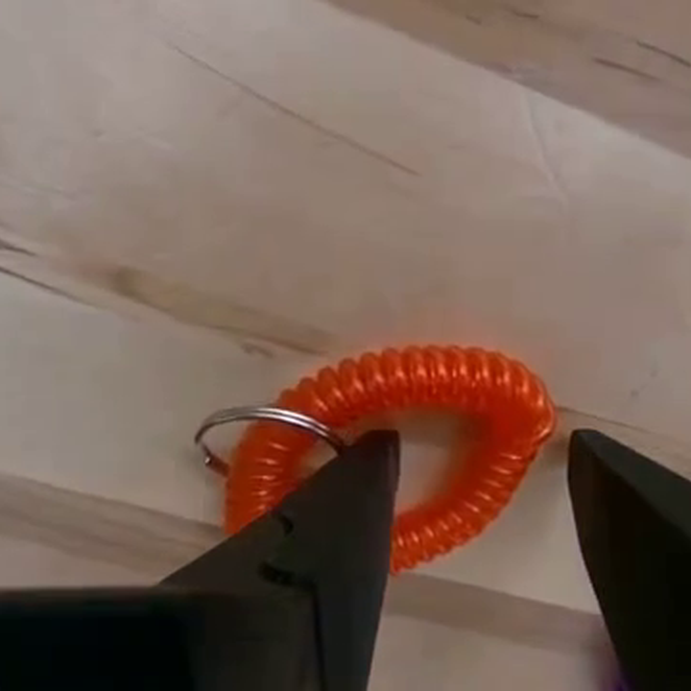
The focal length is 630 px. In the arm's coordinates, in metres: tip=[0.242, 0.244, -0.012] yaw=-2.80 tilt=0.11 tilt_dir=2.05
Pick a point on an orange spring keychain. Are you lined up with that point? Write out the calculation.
Orange spring keychain: at (459, 375)
Where the gripper would land: (486, 453)
Gap right in the picture ≈ -0.006 m
Gap up in the picture ≈ 0.019 m
Picture right, in the arm's axes = (cos(yaw), sin(yaw)) = (cos(-2.80), sin(-2.80)) = (-0.942, -0.335)
Picture up, in the arm's axes = (-sin(yaw), cos(yaw)) = (0.335, -0.942)
Move = gap right × picture right + gap up × picture up = -0.006 × (-0.942, -0.335) + 0.019 × (0.335, -0.942) = (0.012, -0.016) m
Target = tip + move = (0.242, 0.244) + (0.012, -0.016) = (0.254, 0.228) m
Length of the move = √(0.012² + (-0.016)²) = 0.02000 m
Lined up (within 0.02 m)? 0.02000 ≥ 0.02, so no
